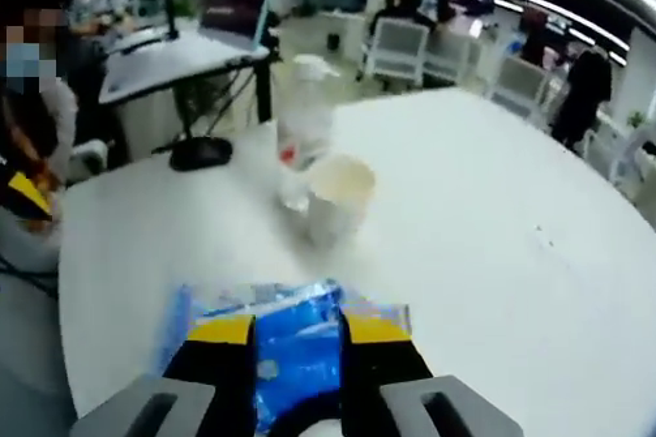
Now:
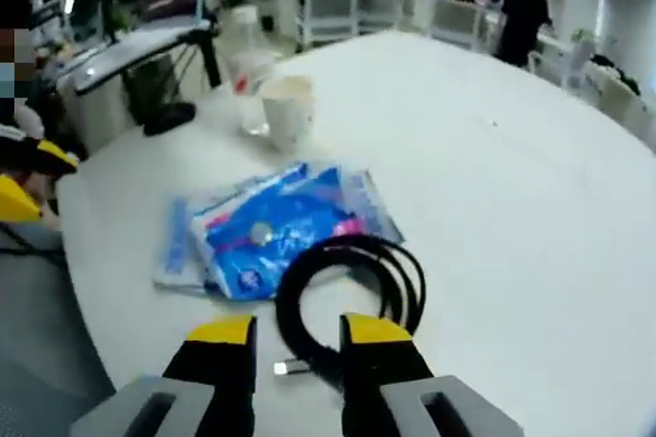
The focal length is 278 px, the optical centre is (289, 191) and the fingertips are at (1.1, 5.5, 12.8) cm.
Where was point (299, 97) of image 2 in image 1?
[350, 198]
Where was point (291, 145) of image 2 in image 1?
[329, 244]
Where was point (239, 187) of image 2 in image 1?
[257, 291]
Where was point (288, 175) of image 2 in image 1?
[317, 296]
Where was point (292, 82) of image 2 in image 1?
[347, 173]
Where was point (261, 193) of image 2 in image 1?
[280, 313]
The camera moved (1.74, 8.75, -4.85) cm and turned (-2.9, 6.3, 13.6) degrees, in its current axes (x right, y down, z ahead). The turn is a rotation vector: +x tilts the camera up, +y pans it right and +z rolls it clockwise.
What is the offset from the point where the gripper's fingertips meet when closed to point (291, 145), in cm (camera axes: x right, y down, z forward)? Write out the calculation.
In image 1: (329, 244)
Lens distortion: small
Without the rotation = (329, 244) rotated by (2.9, -6.3, -13.6) degrees = (308, 222)
Parallax in y = 222 - 145 = 77 px
Pixels from centre = 222 - 191 = 31 px
Depth = (focal length · move down - pixels from centre · move ahead) / parallax = (278 · 8.75 - 31 · (-4.85)) / 77 = (2432.5 - (-150.35)) / 77 = 2582.85 / 77 = 33.5 cm
Right of the camera ≈ 0.3 cm
Down from the camera ≈ -5.7 cm
From the fingertips = (right, down, depth) - fingertips = (0.3, -5.7, 33.5) - (1.1, 5.5, 12.8) = (-0.8, -11.2, 20.7) cm
Between the fingers? no
